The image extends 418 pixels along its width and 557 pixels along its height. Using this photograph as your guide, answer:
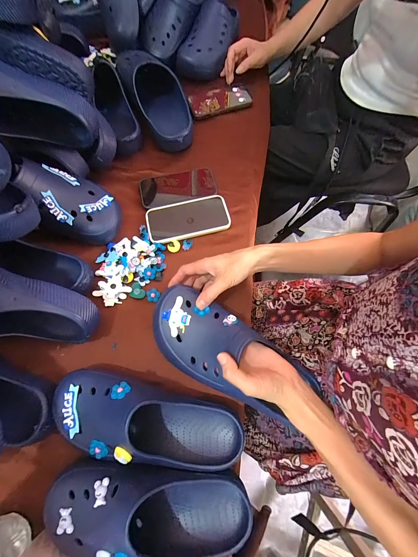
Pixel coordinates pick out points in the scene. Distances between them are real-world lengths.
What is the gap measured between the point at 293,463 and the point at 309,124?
31.89 inches

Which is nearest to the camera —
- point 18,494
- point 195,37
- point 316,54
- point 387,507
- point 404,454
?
point 404,454

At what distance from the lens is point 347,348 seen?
31.8cm

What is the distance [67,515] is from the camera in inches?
11.52

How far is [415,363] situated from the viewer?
0.220m

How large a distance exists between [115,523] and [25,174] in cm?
50.9

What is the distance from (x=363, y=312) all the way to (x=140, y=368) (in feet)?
1.139

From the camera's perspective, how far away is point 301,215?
900 millimetres

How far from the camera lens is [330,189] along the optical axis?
2.558ft

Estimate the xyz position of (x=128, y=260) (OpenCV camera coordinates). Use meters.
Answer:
(-0.152, -0.035, 0.446)

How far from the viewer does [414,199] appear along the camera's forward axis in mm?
861

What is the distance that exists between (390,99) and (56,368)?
36.34 inches

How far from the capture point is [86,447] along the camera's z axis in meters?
0.320

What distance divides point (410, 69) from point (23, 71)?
2.486ft

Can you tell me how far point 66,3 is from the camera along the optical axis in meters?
0.689

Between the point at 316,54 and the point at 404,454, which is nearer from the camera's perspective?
the point at 404,454

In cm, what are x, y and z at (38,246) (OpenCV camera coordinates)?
(-30.3, -5.6, 41.6)

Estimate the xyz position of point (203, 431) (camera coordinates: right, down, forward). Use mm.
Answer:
(-10, 225, 353)

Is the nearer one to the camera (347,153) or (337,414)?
(337,414)

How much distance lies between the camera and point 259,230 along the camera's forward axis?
4.033 ft

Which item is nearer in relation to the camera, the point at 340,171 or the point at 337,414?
the point at 337,414

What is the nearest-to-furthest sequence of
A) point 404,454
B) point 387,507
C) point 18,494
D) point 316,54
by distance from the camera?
point 404,454
point 387,507
point 18,494
point 316,54

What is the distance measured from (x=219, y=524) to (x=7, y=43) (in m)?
0.760
